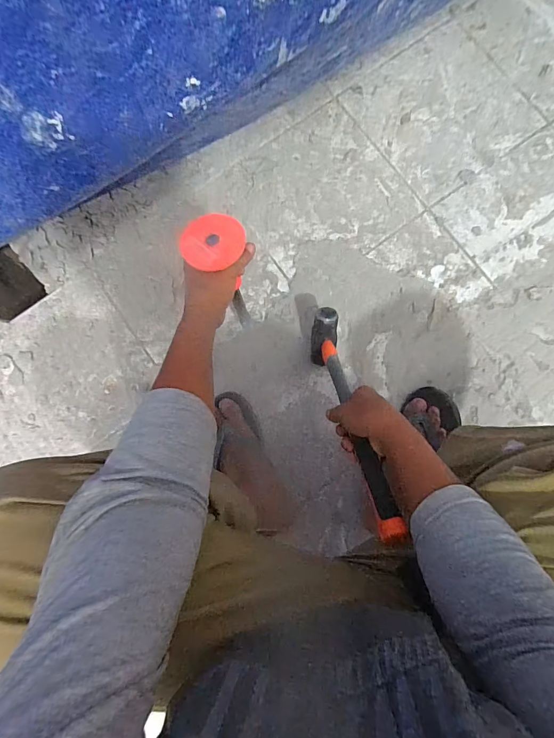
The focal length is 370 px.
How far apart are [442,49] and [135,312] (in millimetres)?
822

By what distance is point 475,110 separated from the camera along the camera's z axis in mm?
745

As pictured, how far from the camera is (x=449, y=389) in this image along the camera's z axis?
0.68 meters

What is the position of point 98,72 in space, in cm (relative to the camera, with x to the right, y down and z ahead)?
(-19.2, -31.8, 40.1)

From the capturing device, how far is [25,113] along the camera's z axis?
0.40m

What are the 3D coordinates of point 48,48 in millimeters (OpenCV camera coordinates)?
(-226, -318, 371)

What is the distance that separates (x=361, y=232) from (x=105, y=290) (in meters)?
0.51

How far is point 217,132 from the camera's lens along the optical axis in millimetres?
714

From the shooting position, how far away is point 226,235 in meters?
0.45

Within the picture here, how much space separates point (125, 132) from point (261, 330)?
0.36 m

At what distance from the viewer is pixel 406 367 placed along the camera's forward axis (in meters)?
0.69

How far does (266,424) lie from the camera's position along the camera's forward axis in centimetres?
67.9

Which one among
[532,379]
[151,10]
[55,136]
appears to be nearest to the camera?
[151,10]

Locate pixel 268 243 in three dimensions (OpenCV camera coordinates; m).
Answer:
(-0.016, -0.246, 0.729)

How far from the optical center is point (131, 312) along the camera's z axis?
721 millimetres

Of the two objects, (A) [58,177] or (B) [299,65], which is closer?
(A) [58,177]

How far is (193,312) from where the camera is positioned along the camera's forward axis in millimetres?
430

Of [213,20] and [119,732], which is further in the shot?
[213,20]

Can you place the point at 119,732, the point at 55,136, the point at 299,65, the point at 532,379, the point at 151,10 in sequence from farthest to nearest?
the point at 532,379 > the point at 299,65 > the point at 55,136 > the point at 151,10 > the point at 119,732

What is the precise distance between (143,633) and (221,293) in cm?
33.2

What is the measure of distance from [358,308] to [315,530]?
40.9 centimetres

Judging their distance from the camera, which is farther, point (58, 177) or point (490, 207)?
point (490, 207)

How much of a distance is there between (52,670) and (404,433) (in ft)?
1.20
